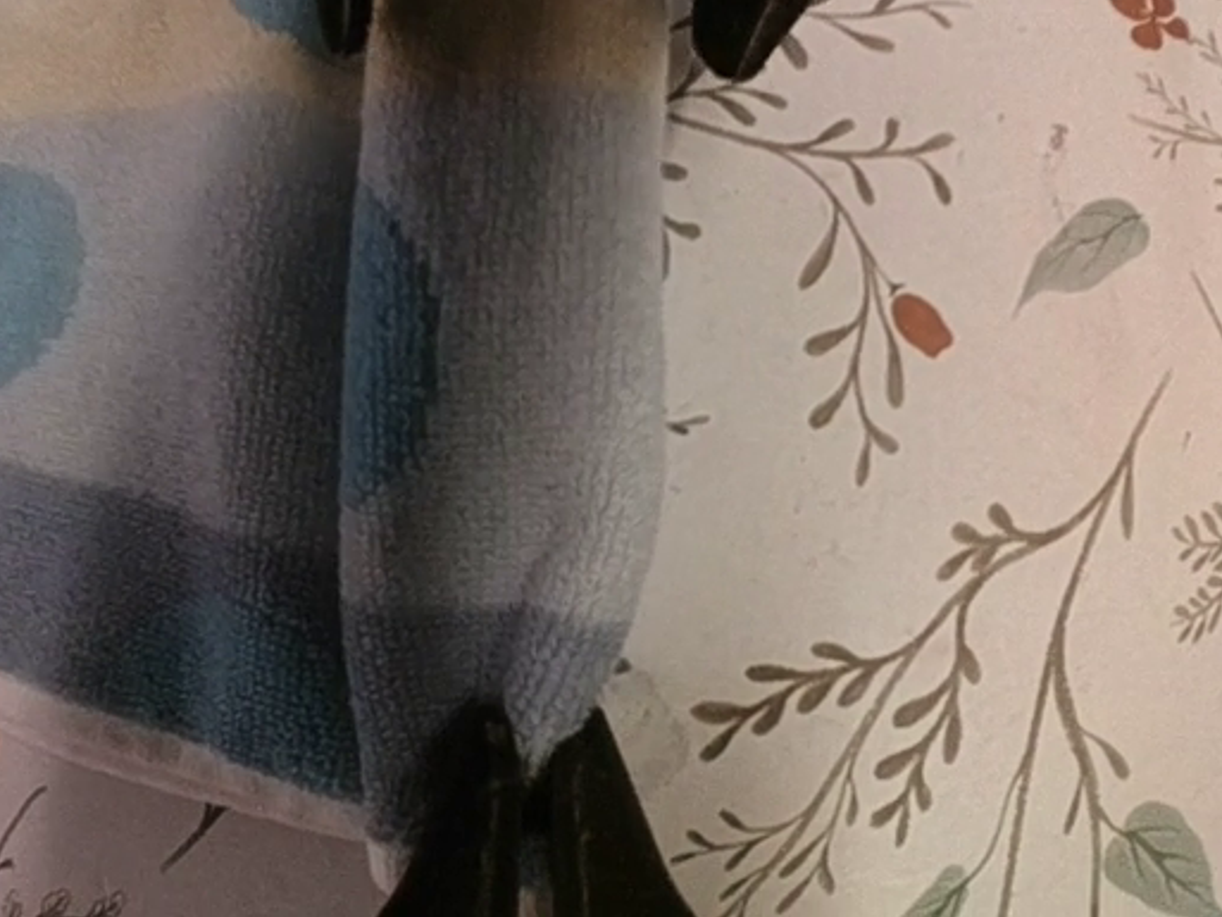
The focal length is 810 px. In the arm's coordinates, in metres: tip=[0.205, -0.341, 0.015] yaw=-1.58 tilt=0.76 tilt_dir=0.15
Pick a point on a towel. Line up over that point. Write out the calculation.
Towel: pixel (220, 358)
Where the gripper would land: (536, 752)
Error right in the picture ≈ -0.049 m
Error up in the picture ≈ 0.055 m
Picture right, in the arm's axes = (cos(yaw), sin(yaw)) = (cos(-1.58), sin(-1.58)) = (-0.009, -1.000)
Picture up, in the arm's axes = (-sin(yaw), cos(yaw)) = (1.000, -0.009)
Move = error right · picture right + error up · picture up = -0.049 · (-0.009, -1.000) + 0.055 · (1.000, -0.009) = (0.055, 0.049) m
New position = tip + move = (0.205, -0.341) + (0.055, 0.049) = (0.260, -0.292) m
Length of the move = √(0.055² + 0.049²) = 0.074 m
Already lined up (within 0.02 m)? 0.074 ≥ 0.02, so no
